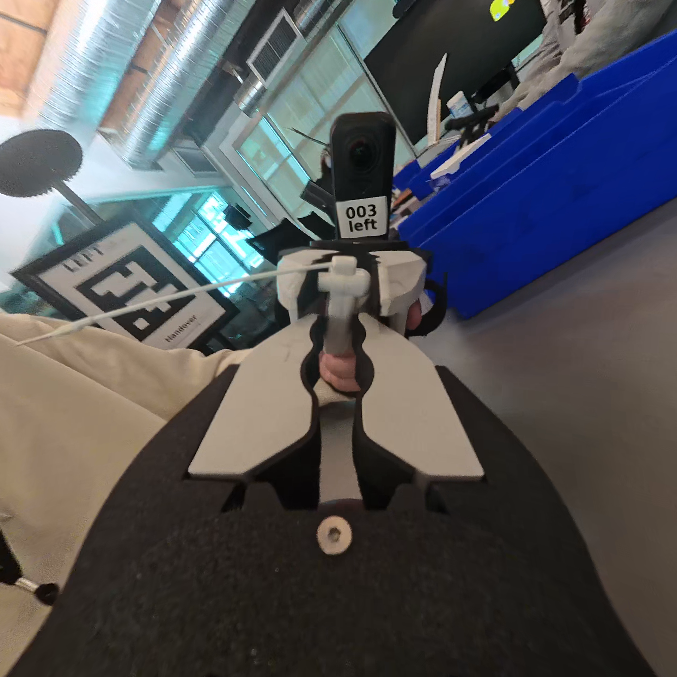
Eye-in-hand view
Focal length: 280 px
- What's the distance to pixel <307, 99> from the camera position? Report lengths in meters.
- roughly 4.355 meters
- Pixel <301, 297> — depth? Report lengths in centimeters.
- roughly 11.0 centimeters
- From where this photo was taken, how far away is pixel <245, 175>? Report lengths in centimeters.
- roughly 495.1 centimeters
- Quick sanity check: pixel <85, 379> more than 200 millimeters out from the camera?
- yes
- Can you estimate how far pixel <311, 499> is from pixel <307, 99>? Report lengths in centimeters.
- roughly 562.4 centimeters
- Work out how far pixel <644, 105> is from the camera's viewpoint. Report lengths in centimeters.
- roughly 21.1 centimeters
